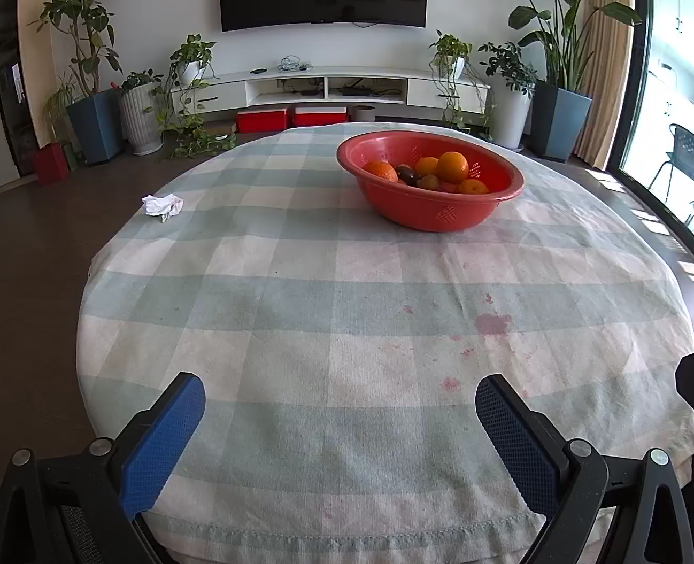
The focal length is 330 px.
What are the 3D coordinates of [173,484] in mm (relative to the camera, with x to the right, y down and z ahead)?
(-91, 108, 133)

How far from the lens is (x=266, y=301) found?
24.1 centimetres

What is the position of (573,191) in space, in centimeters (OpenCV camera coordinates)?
(37.2, -14.7, 43.2)

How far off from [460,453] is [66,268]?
1586 millimetres

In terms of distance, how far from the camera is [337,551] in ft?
0.380

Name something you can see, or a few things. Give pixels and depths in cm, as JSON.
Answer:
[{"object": "red plastic bowl", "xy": [430, 181], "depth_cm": 35.2}, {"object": "checked cloth", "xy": [350, 341], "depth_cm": 21.7}, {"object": "crumpled white tissue", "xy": [163, 205], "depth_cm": 31.7}]

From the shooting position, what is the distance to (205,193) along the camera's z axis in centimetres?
36.7

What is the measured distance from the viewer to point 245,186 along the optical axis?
0.378 meters

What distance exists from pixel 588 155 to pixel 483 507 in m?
2.865

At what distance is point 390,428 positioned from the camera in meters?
0.170

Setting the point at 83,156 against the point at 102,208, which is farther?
the point at 83,156

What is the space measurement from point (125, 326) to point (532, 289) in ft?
1.115

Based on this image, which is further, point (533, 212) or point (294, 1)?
point (294, 1)

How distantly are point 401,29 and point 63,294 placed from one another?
2.462 metres

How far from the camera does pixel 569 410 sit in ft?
0.557

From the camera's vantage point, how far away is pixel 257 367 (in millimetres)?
198

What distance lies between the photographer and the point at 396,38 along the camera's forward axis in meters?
1.802

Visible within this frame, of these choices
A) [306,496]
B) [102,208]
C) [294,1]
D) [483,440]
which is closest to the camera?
[306,496]
